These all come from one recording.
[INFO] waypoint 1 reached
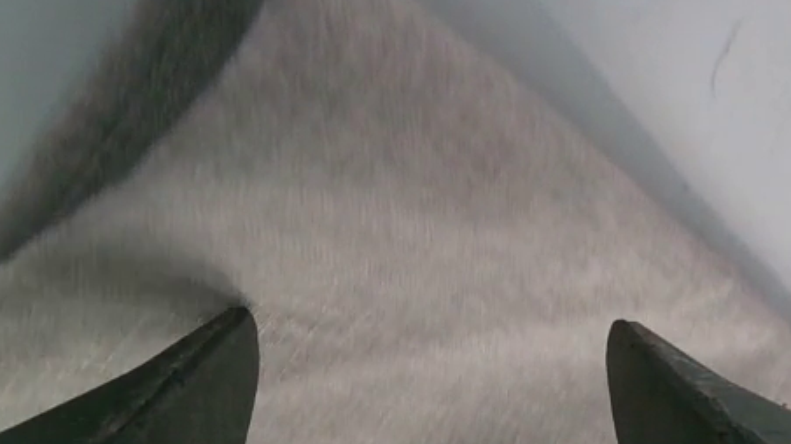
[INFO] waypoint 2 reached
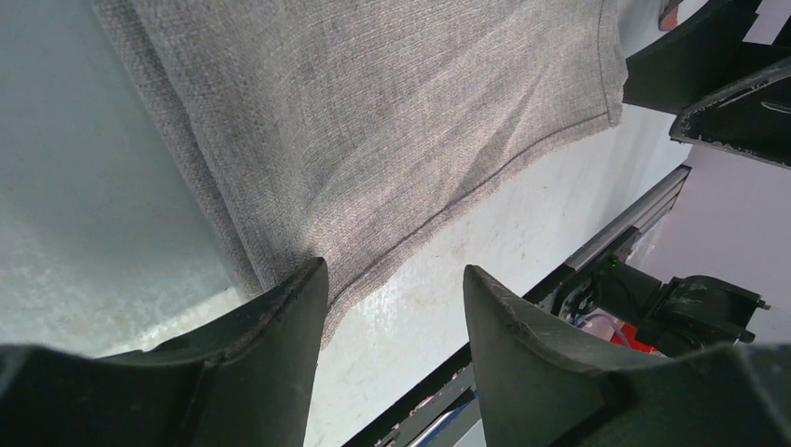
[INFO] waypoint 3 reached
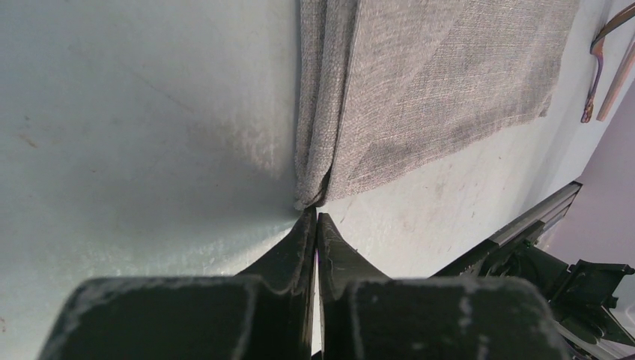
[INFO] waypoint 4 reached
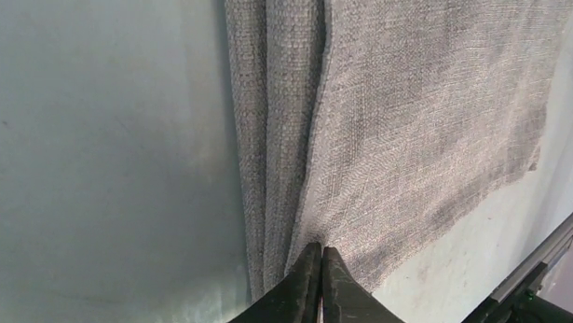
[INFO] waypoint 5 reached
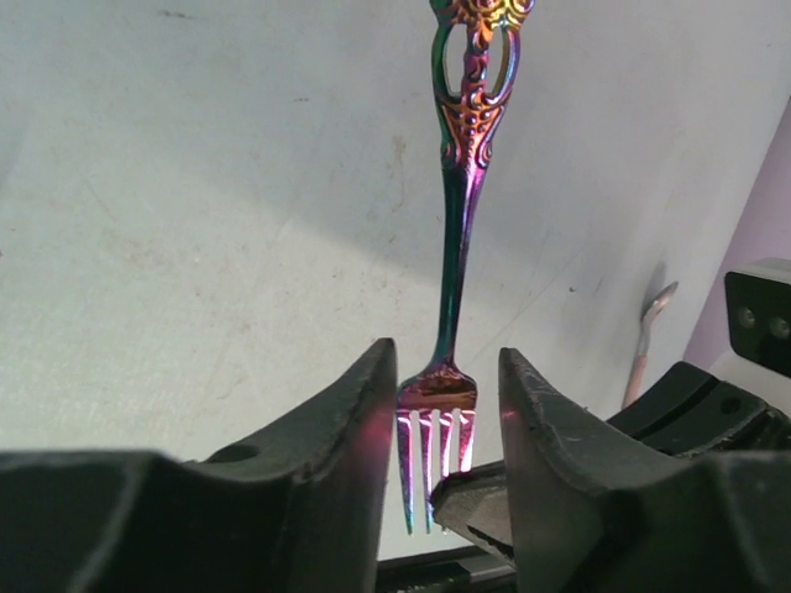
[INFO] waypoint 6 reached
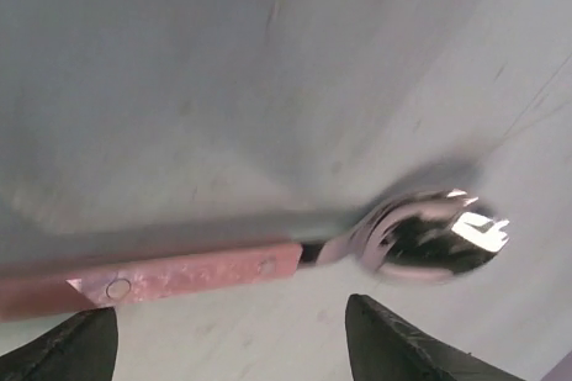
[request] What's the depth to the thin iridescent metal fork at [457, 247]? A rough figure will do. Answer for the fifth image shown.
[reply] 14 cm
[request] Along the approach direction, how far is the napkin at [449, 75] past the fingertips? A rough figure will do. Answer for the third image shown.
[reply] 7 cm
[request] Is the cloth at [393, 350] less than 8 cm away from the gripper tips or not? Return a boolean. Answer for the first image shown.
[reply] True
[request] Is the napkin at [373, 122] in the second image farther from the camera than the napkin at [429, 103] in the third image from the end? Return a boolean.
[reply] False
